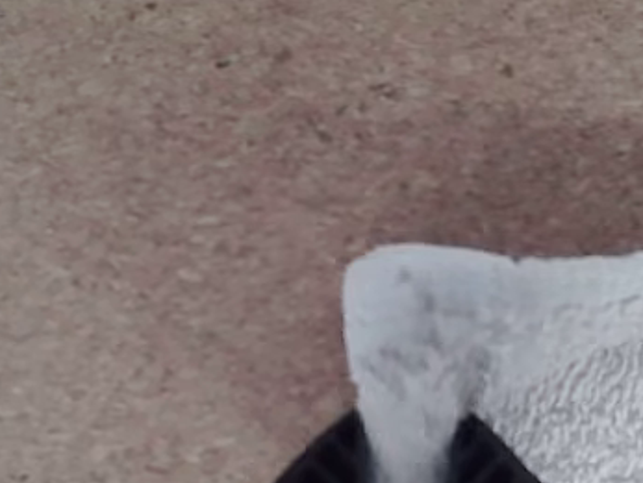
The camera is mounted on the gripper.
<question>How far is pixel <497, 232> from me, looking through this camera in cm? No need to be exact.</question>
<answer>Around 12 cm.</answer>
<question>If I'm looking through this camera, how far away is pixel <536, 189> in cm? No need to be exact.</question>
<answer>Looks like 12 cm.</answer>
<question>How much is the distance from pixel <497, 232> to pixel <199, 445> in cm? No need to be exact.</question>
<answer>Somewhere around 4 cm.</answer>
